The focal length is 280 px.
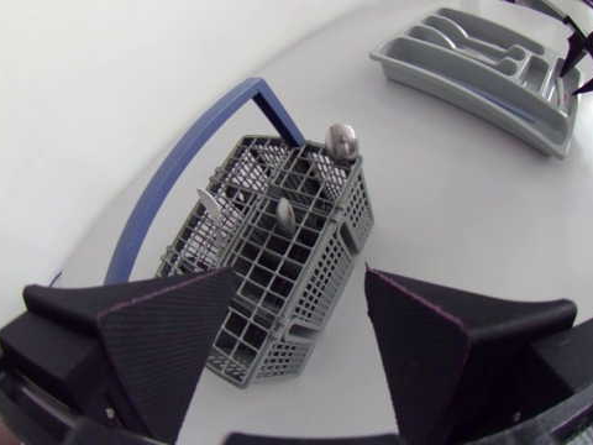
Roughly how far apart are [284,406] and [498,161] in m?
0.409

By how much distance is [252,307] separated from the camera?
20.9 centimetres

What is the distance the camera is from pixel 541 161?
0.894 feet

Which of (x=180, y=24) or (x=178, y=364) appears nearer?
(x=178, y=364)

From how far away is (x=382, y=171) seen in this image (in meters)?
0.362

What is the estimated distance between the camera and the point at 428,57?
393mm

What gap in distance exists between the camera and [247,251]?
23.7cm

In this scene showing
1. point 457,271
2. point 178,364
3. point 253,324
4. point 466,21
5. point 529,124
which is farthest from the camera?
point 466,21

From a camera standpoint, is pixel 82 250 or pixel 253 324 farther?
pixel 82 250

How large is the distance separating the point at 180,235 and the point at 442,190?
30.9 cm

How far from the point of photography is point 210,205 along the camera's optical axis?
0.252 m

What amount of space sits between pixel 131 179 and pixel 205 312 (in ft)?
2.086

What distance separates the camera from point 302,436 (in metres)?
0.245

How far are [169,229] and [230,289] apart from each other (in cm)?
39.6

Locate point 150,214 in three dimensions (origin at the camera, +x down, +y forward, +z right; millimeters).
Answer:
(-4, 155, -89)

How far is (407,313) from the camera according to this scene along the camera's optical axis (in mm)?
67

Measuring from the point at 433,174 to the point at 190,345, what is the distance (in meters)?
0.342

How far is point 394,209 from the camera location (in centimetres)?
33.1

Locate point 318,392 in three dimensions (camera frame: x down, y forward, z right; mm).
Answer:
(187, 266, 21)

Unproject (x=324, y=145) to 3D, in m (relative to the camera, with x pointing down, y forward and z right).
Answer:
(-0.072, 0.252, 0.026)

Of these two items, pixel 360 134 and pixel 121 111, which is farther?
pixel 121 111

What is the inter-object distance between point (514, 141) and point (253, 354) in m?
0.420

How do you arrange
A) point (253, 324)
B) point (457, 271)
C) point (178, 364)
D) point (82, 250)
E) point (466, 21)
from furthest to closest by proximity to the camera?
point (82, 250), point (466, 21), point (457, 271), point (253, 324), point (178, 364)
